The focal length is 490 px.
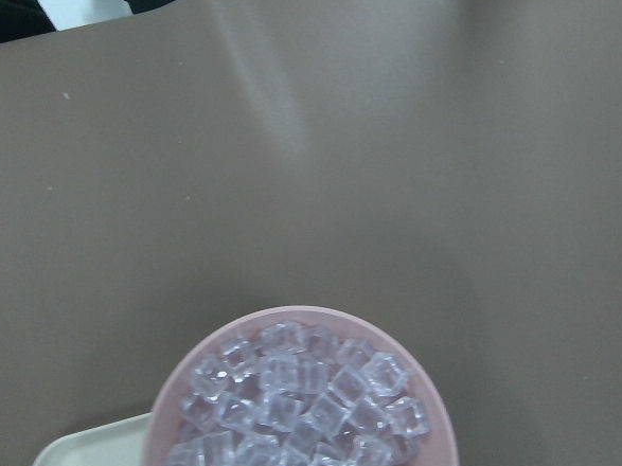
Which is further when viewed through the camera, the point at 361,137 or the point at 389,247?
the point at 361,137

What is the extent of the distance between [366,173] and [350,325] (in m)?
0.186

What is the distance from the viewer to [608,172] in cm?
49.1

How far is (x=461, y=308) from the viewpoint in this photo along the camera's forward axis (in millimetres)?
444

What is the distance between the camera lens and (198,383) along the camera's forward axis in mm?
334

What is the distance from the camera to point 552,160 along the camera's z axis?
49.1 centimetres

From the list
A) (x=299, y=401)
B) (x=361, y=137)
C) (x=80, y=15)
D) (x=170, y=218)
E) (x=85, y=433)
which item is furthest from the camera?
(x=80, y=15)

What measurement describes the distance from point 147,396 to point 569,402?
361 mm

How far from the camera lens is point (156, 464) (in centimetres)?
31.4

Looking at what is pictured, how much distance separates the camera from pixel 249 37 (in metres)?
0.511

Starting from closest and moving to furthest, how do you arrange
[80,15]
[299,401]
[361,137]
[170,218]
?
[299,401] < [170,218] < [361,137] < [80,15]

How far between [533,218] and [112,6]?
56.7 centimetres

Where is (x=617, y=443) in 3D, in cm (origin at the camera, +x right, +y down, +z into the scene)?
(26.4, 18.2, 41.8)

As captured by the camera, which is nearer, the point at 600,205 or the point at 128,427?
the point at 128,427

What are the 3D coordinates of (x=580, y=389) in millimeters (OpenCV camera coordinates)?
(238, 138, 430)

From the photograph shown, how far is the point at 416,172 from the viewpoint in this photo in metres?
0.480

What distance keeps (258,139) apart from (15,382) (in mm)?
295

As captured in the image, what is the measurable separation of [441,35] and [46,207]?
1.410 feet

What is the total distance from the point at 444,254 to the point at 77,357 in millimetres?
332

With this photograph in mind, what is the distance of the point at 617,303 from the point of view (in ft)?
1.486

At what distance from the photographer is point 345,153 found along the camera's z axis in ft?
1.578

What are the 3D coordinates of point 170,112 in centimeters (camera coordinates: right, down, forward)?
(-13.7, -11.7, 48.3)
